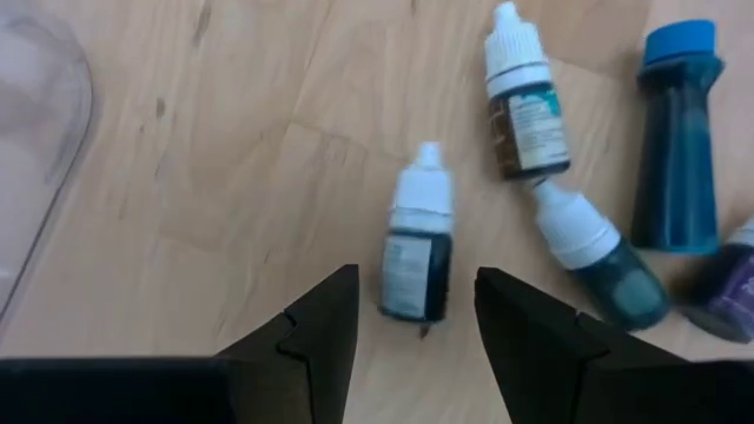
<question>Quick question: the white cap @ (582, 236) or the white bottle @ (420, 237), which is closer to the gripper's fingertips?
[A] the white bottle [B] the white cap</question>
<answer>[A]</answer>
<question>Determine whether the gripper fingers lie to the left or right of the purple-labelled bottle @ (719, 296) in image coordinates.
[A] left [B] right</question>
<answer>[A]</answer>
